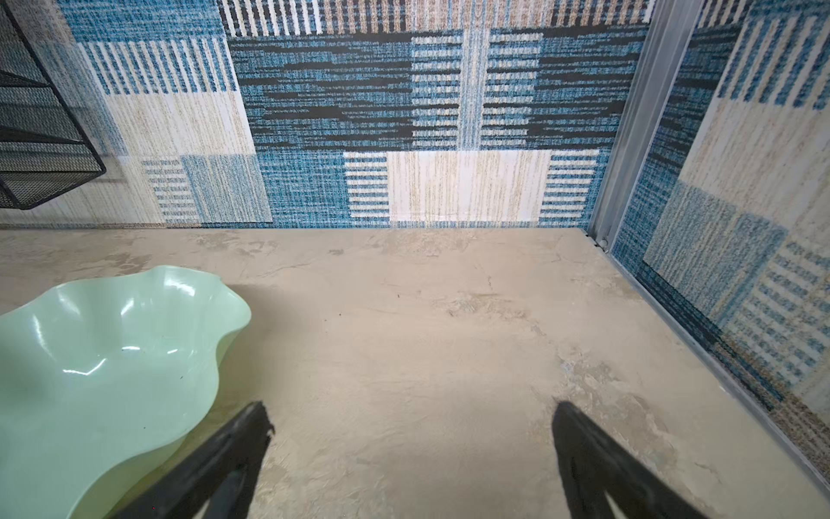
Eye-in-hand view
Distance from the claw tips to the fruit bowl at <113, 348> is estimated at 31.0 centimeters.
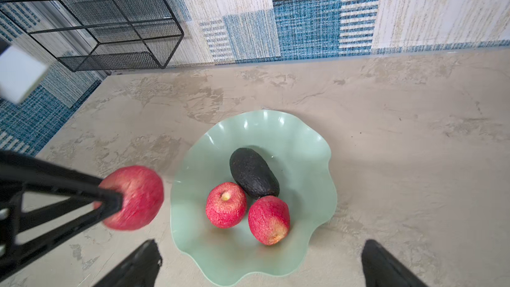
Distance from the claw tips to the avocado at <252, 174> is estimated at 20.0 centimeters.
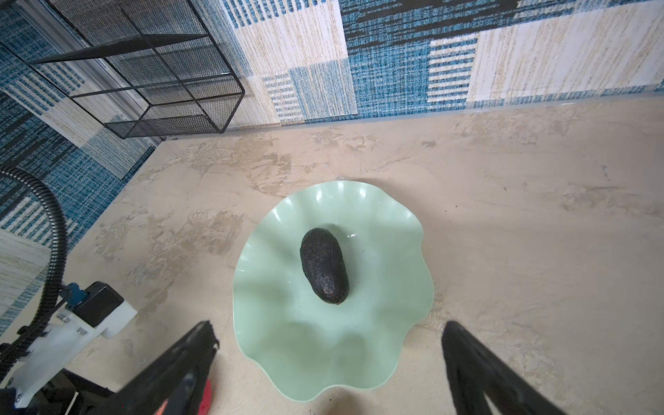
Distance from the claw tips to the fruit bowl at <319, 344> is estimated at 19.4 centimeters.
